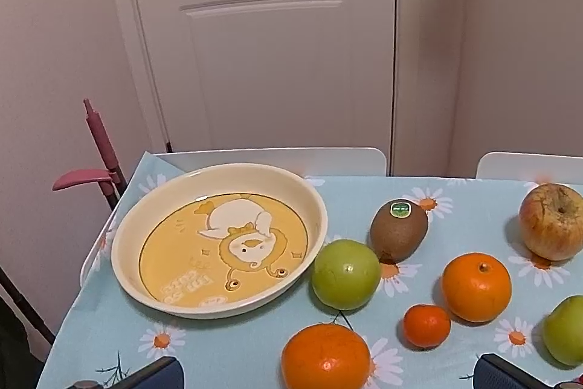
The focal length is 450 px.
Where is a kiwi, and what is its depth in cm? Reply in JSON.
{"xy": [399, 227], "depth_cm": 38.9}
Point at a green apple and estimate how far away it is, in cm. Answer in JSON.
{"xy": [577, 328], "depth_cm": 29.3}
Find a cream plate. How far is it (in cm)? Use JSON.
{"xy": [225, 238], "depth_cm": 42.4}
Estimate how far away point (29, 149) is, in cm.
80.9
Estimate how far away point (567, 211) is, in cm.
36.8
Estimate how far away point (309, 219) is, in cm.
42.6
